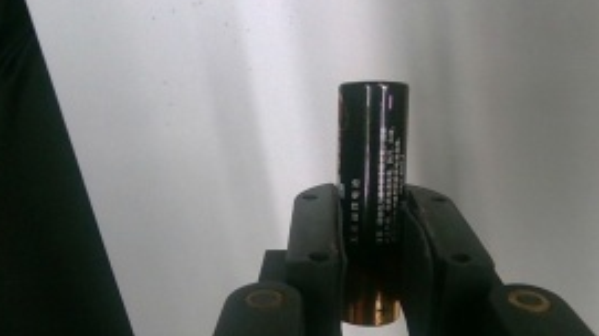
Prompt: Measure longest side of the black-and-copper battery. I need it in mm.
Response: 53

